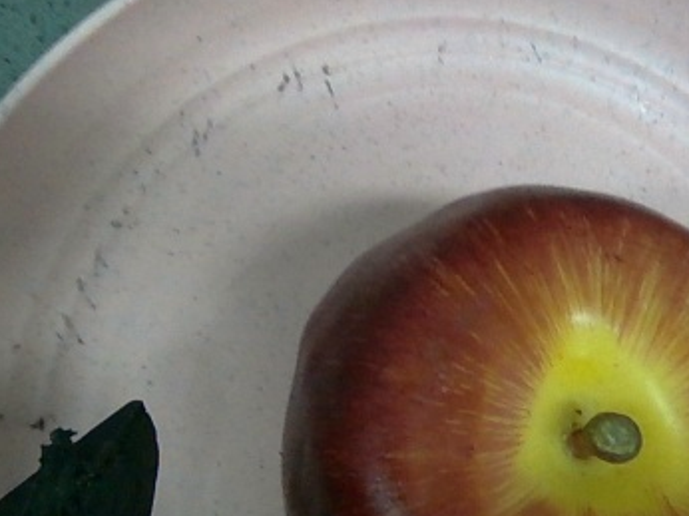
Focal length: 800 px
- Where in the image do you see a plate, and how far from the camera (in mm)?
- (269, 178), 166mm
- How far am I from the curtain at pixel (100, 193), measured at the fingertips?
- The camera can't see the curtain from here.
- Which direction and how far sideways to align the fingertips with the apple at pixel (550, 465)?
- right by 7mm
